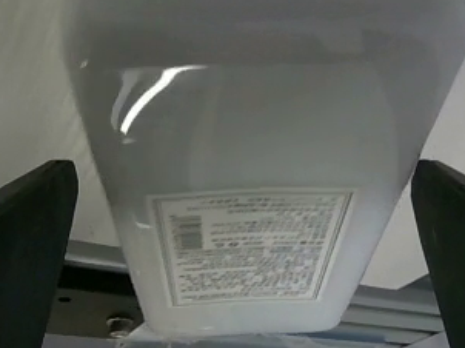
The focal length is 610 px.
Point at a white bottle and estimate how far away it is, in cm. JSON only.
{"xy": [267, 46], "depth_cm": 10.6}
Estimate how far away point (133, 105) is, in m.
0.110
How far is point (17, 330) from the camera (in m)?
0.115
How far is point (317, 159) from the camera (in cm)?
12.8
